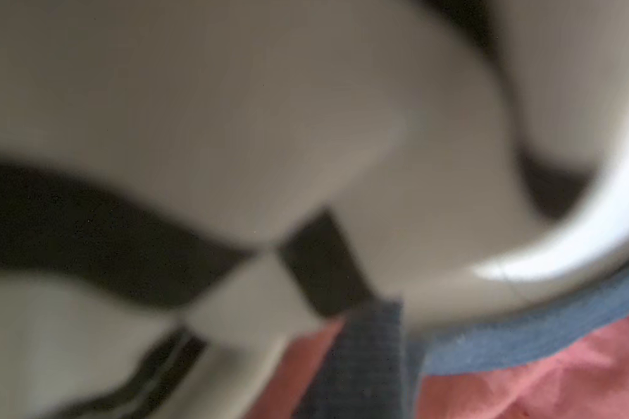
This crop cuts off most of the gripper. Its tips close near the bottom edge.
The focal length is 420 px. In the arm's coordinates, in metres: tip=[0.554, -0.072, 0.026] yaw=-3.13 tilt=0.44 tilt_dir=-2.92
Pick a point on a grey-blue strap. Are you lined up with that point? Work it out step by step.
Grey-blue strap: pixel (360, 389)
Where the gripper would land: (263, 402)
Gap right in the image ≈ 0.007 m
Gap up in the image ≈ 0.023 m
Image right, in the arm's axes = (cos(yaw), sin(yaw)) = (cos(-3.13), sin(-3.13)) = (-1.000, -0.012)
Image up, in the arm's axes = (-sin(yaw), cos(yaw)) = (0.012, -1.000)
Move = gap right × image right + gap up × image up = 0.007 × (-1.000, -0.012) + 0.023 × (0.012, -1.000) = (-0.007, -0.023) m
Goal = tip + move = (0.554, -0.072) + (-0.007, -0.023) = (0.547, -0.095) m
Distance to move = √((-0.007)² + (-0.023)²) = 0.024 m
Lined up (within 0.02 m)? 0.024 ≥ 0.02, so no
